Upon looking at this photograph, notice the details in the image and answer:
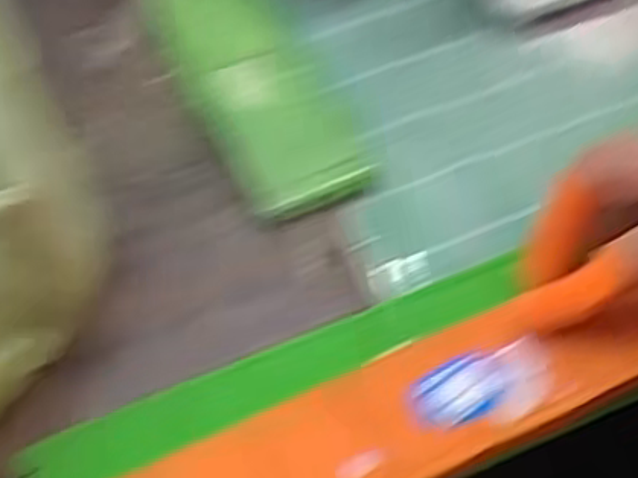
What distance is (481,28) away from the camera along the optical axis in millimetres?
522

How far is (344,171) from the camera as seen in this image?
45.6 cm

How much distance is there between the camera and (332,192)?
0.452 m

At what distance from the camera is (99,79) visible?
1.661 ft

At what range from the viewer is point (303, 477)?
0.350 m

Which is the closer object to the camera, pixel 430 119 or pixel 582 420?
pixel 582 420

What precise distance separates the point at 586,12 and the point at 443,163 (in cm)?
13.7

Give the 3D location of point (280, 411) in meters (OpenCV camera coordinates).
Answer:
(-0.015, 0.069, 0.366)

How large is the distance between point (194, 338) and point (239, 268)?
0.039 m

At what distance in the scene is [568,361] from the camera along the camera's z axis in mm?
374

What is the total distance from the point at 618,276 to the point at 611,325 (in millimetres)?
20

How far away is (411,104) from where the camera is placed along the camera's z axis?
1.589 feet

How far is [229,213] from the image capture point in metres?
0.447

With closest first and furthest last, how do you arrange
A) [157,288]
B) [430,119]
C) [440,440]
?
[440,440] < [157,288] < [430,119]

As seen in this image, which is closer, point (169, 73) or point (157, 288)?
point (157, 288)

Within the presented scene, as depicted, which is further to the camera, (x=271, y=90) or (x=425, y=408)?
(x=271, y=90)

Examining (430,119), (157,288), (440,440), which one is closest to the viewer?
(440,440)

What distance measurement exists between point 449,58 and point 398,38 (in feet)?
0.100

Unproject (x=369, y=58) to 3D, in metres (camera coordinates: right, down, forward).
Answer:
(0.027, -0.098, 0.501)

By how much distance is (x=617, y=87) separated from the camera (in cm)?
49.5

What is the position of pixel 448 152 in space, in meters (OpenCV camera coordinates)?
(0.065, -0.043, 0.469)

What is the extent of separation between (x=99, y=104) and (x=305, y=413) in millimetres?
217

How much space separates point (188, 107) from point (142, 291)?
0.105 metres
